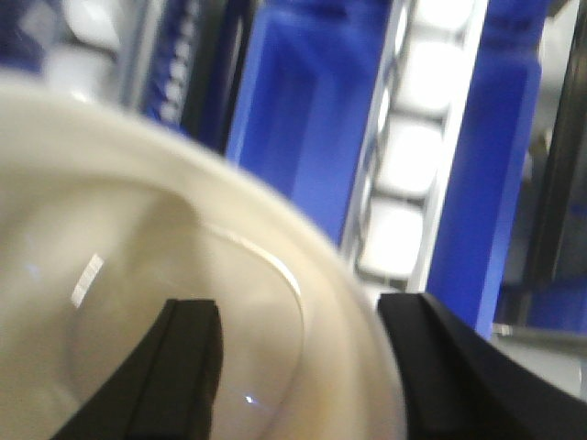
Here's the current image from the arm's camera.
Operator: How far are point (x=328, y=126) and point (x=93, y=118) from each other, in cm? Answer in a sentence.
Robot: The distance of point (x=328, y=126) from point (x=93, y=118) is about 60.5 cm.
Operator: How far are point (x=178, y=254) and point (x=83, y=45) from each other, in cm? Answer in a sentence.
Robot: The distance of point (x=178, y=254) from point (x=83, y=45) is about 10.7 cm.
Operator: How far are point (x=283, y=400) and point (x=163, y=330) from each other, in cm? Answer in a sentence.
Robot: The distance of point (x=283, y=400) from point (x=163, y=330) is about 7.6 cm.
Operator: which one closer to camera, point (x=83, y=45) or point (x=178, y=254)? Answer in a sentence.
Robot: Weighing point (x=83, y=45) against point (x=178, y=254) for camera distance, the nearer is point (x=178, y=254).
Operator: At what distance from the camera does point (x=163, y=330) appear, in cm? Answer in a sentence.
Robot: Point (x=163, y=330) sits 9.8 cm from the camera.
